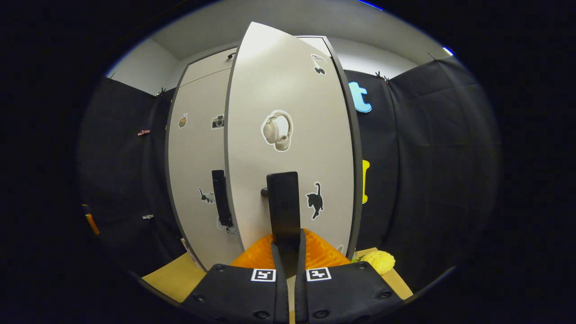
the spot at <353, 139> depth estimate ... 28 centimeters
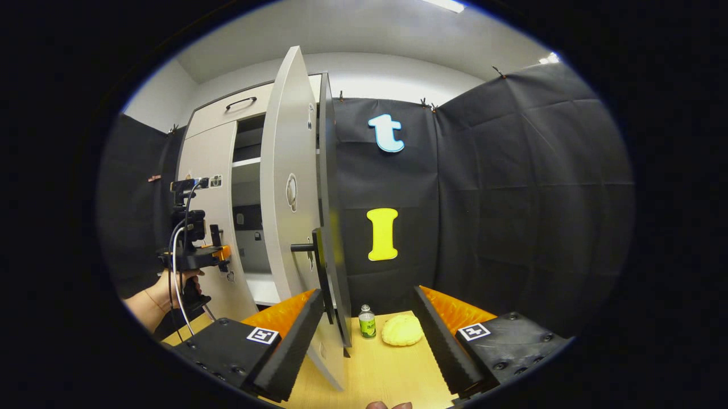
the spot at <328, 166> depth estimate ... 43 centimeters
